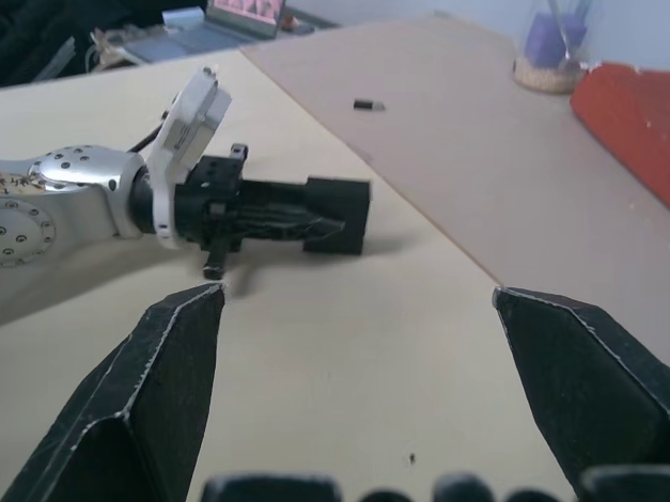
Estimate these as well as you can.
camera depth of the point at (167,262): 11 inches.
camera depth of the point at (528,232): 13 inches.
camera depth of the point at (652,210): 14 inches.
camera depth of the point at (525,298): 4 inches.
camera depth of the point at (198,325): 3 inches.
